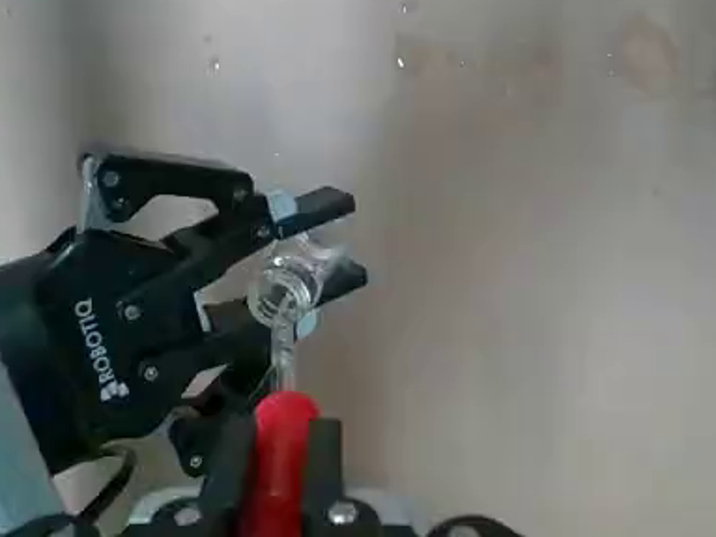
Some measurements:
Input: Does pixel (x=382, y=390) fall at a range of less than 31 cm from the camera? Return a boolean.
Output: false
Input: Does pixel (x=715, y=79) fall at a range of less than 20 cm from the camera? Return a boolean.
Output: false
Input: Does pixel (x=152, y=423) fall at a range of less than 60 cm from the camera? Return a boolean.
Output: true
